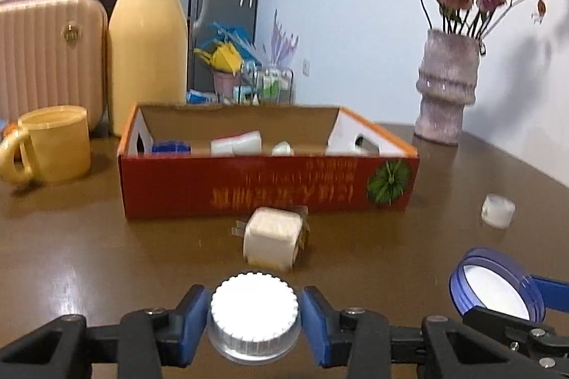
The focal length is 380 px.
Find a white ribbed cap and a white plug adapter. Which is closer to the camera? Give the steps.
White ribbed cap: pixel (254, 312), depth ~ 13.2 cm
White plug adapter: pixel (275, 239), depth ~ 30.0 cm
Comparison: 13.2 < 30.0
Closer: white ribbed cap
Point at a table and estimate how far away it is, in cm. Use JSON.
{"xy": [4, 279], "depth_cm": 26.0}
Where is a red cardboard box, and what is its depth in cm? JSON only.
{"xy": [268, 188], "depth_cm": 37.4}
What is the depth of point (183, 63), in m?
0.598
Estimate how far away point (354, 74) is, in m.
1.498
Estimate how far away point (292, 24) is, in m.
2.136
